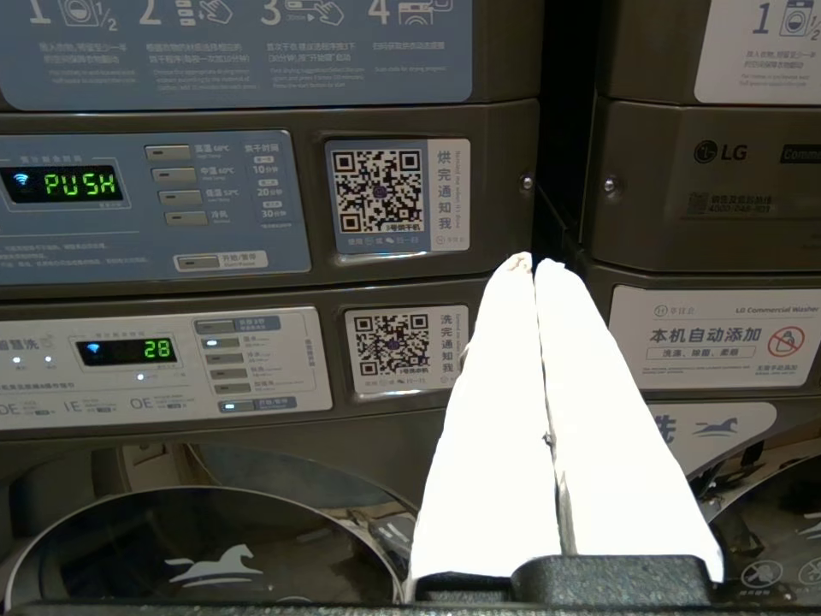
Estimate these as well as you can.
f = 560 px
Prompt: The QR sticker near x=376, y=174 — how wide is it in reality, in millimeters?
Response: 63 millimeters

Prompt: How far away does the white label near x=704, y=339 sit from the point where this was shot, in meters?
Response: 0.493 meters

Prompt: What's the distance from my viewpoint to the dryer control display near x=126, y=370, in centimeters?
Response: 45.5 centimeters

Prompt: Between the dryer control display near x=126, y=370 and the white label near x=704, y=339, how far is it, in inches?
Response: 19.2 inches

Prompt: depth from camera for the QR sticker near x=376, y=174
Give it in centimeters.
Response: 39.8 centimeters

